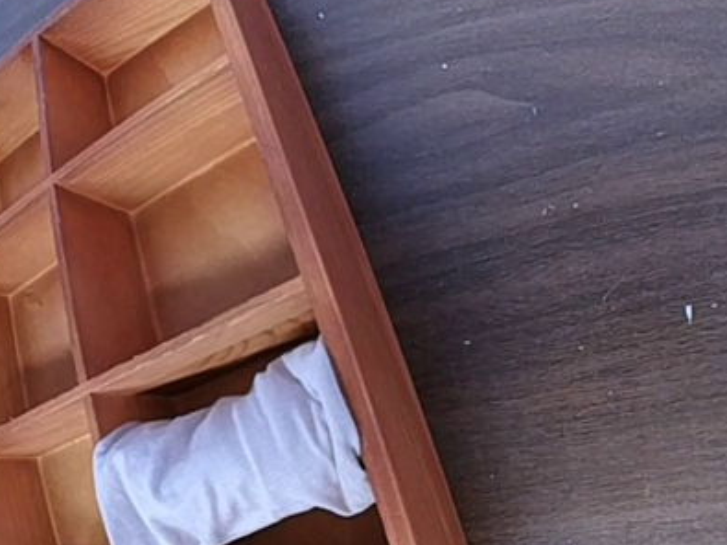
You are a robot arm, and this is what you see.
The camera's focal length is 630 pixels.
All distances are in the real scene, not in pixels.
How far apart, point to point, are the point at (313, 91) and the point at (407, 267)?
0.081 meters
depth check: the point at (313, 91) vs the point at (639, 510), which is farther
the point at (313, 91)
need distance the point at (385, 41) to the point at (50, 293)
0.184 meters
